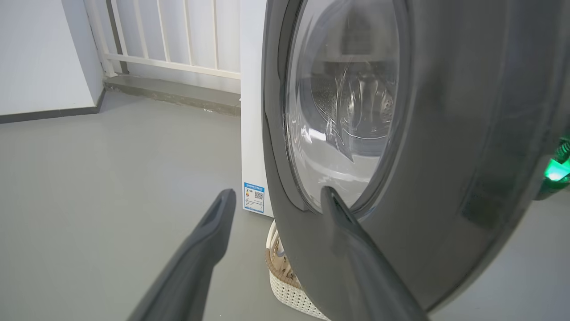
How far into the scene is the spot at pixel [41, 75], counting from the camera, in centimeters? 111.2 cm
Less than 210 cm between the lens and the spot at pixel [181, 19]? yes
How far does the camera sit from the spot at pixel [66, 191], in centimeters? 73.1 cm
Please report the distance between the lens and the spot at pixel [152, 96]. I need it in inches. 59.1 in
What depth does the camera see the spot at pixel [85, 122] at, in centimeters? 118.1 cm
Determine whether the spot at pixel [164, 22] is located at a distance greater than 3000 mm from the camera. no
